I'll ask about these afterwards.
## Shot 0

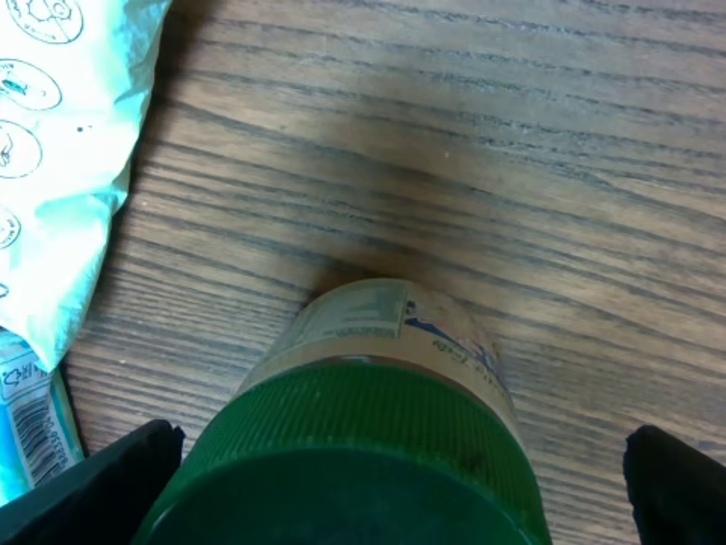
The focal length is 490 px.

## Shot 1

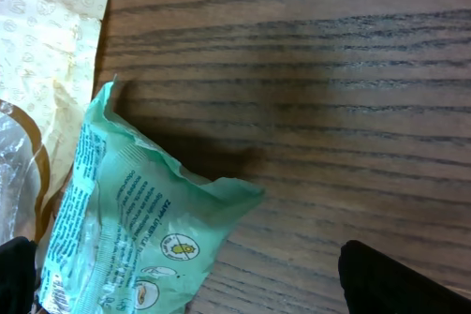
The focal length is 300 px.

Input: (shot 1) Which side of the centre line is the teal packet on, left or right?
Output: Left.
